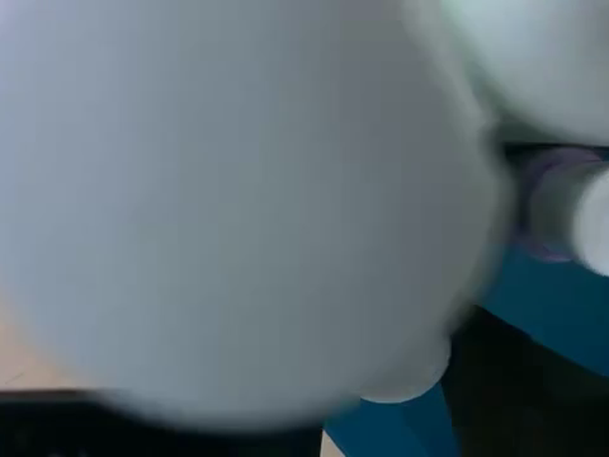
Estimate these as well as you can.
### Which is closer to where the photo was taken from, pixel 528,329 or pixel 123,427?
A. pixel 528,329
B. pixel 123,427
B.

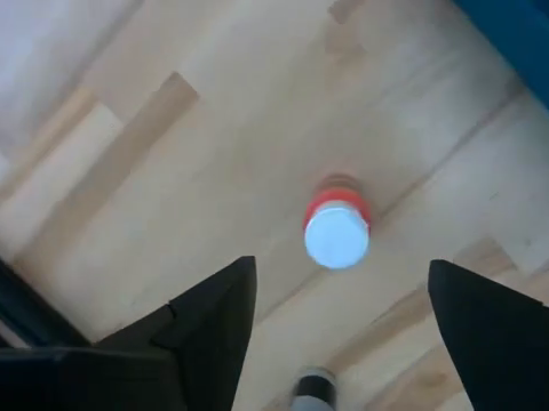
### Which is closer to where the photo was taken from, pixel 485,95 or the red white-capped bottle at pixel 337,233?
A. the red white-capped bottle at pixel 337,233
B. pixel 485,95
A.

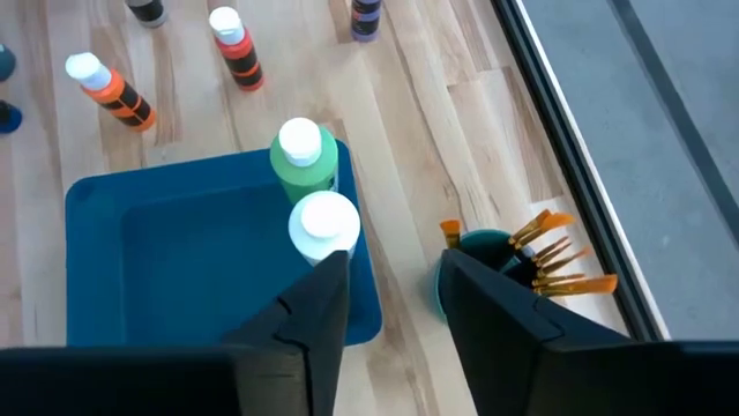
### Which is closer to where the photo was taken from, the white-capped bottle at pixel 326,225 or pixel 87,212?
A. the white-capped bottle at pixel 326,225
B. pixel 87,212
A.

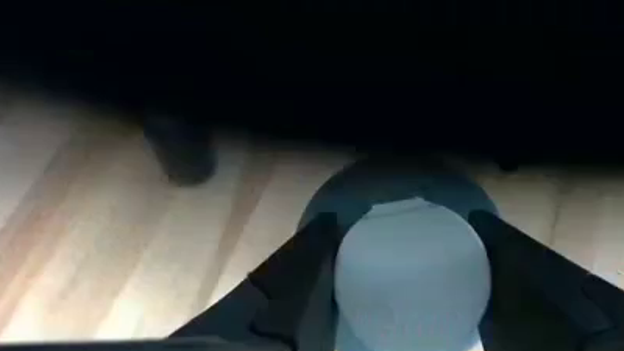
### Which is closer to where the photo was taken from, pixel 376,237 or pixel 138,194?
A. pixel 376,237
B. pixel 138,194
A.

